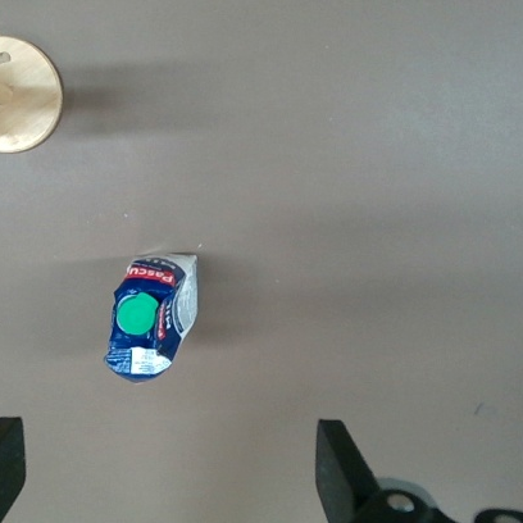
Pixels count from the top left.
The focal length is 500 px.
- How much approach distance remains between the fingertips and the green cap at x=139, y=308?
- 0.247 meters.
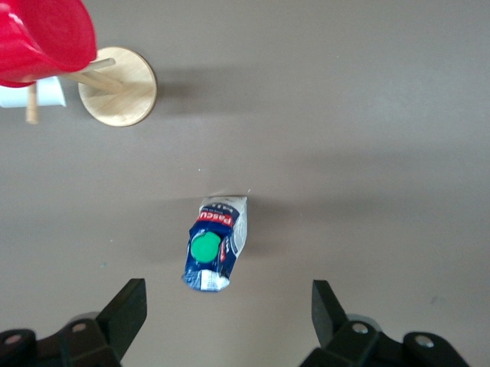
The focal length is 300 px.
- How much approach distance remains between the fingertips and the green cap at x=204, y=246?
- 0.175 meters.
